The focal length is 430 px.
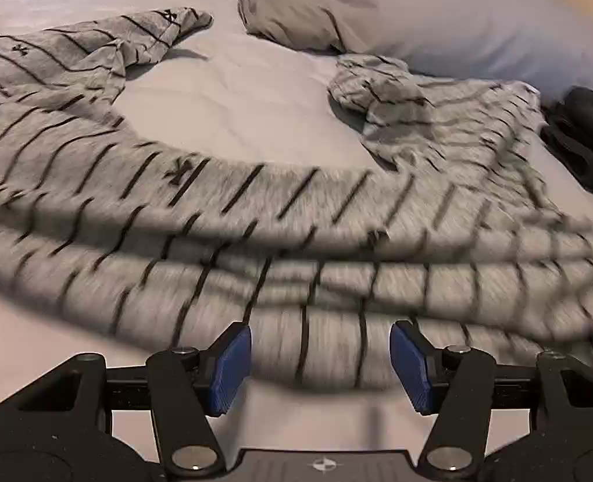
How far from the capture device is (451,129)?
404 millimetres

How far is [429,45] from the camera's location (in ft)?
2.045

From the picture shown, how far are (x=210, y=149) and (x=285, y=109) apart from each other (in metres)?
0.126

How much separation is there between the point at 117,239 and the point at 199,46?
403 mm

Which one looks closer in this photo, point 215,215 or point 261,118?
point 215,215

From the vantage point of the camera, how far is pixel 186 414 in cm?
7.6

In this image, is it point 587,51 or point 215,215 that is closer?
point 215,215

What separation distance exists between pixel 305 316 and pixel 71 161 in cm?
16.1

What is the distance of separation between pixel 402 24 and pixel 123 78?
0.450m

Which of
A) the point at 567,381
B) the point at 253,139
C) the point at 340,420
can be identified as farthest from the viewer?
the point at 253,139

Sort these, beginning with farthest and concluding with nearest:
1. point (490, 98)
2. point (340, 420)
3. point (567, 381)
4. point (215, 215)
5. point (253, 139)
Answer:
point (490, 98)
point (253, 139)
point (215, 215)
point (340, 420)
point (567, 381)

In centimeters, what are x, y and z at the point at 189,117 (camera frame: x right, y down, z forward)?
(-9.5, -10.7, 36.5)

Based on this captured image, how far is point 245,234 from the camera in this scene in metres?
0.219

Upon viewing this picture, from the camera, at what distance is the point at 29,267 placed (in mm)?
181

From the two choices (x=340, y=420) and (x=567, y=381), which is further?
(x=340, y=420)

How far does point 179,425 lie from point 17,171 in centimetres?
22.5

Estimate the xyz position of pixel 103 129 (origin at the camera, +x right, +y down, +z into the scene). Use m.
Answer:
(-0.127, -0.072, 0.258)

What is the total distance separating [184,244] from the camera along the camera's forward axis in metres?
0.218

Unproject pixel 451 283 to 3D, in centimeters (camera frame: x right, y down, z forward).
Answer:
(8.1, 2.3, 21.7)

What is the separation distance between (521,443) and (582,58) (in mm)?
934

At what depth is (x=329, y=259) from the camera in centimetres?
22.1

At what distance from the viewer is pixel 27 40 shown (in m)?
0.321

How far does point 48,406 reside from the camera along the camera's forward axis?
7.9 centimetres
